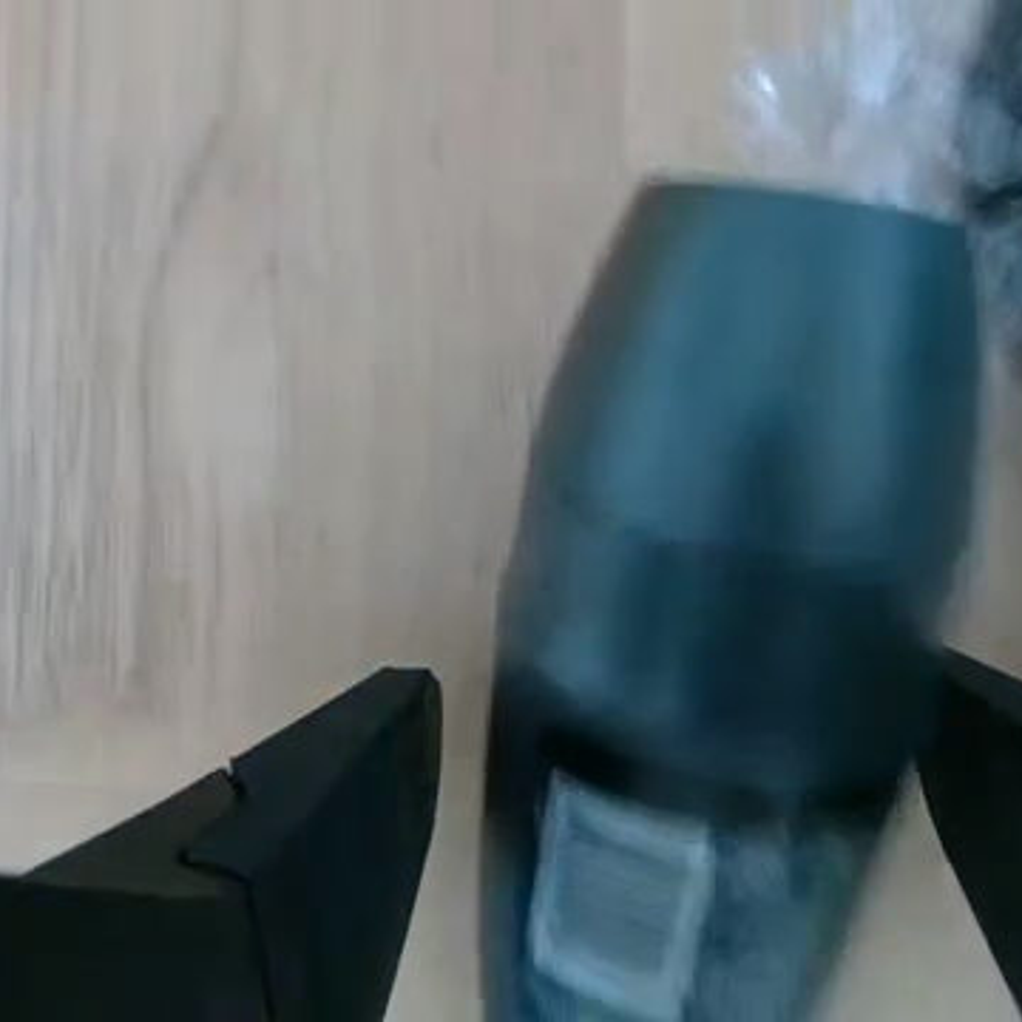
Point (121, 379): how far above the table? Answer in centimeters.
0.0
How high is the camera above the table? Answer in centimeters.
11.5
